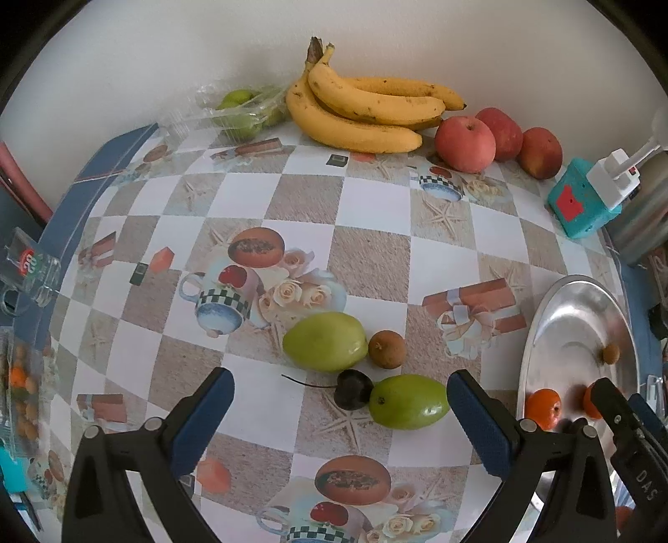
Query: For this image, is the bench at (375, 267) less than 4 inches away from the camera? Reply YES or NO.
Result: NO
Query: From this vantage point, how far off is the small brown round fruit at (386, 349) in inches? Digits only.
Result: 6.3
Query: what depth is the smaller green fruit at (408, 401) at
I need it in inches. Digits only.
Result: 5.4
